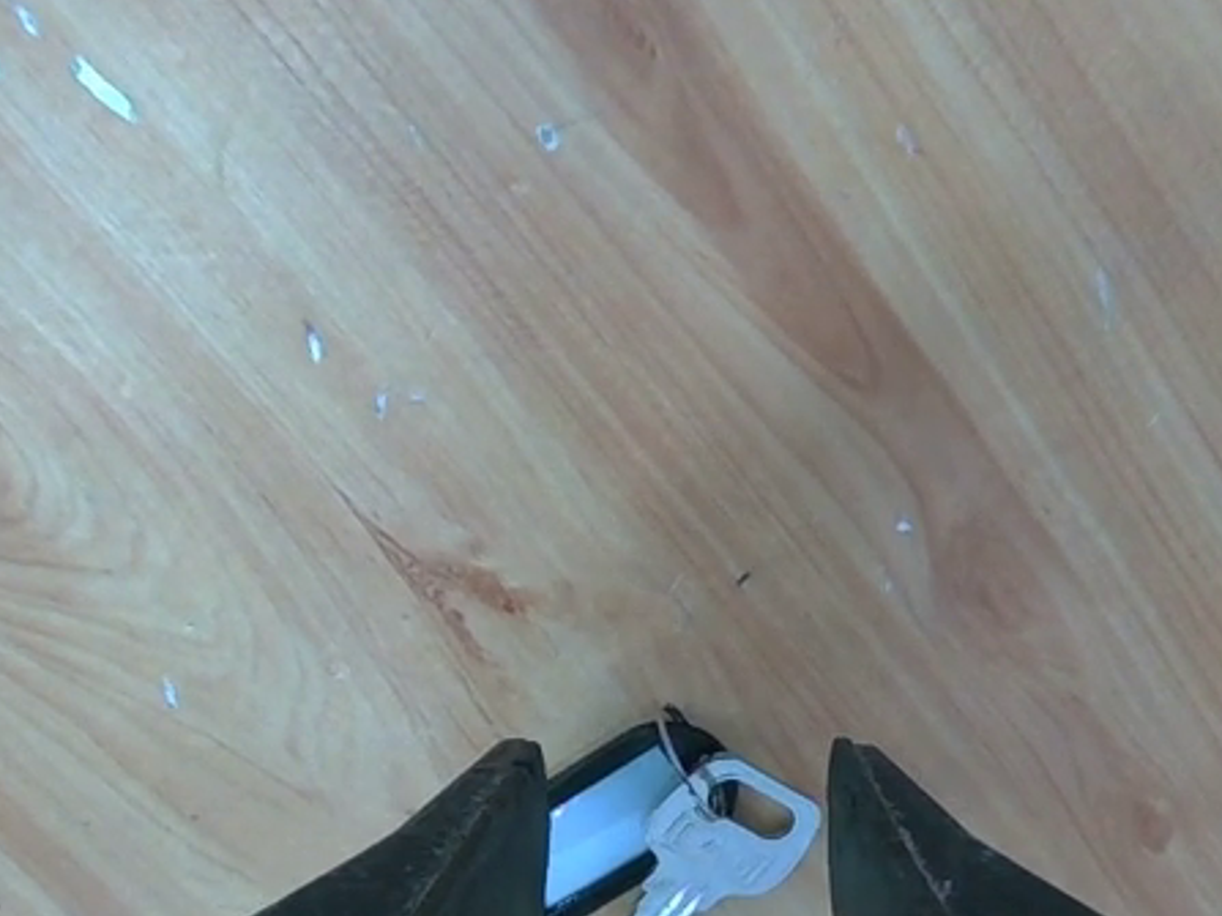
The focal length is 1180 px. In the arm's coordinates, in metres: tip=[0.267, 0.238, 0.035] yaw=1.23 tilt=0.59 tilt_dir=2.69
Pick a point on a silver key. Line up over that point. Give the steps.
Silver key: pixel (720, 859)
Spot straight below the gripper: (637, 718)
Error right in the image ≈ 0.012 m
Error up in the image ≈ -0.023 m
Image right, in the arm's axes = (cos(yaw), sin(yaw)) = (cos(1.23), sin(1.23)) = (0.334, 0.942)
Image up, in the arm's axes = (-sin(yaw), cos(yaw)) = (-0.942, 0.334)
Move = error right · image right + error up · image up = 0.012 · (0.334, 0.942) + (-0.023) · (-0.942, 0.334) = (0.026, 0.004) m
Goal = tip + move = (0.267, 0.238) + (0.026, 0.004) = (0.293, 0.242) m
Length of the move = √(0.026² + 0.004²) = 0.026 m
Lined up before the move (within 0.02 m)? 0.026 ≥ 0.02, so no
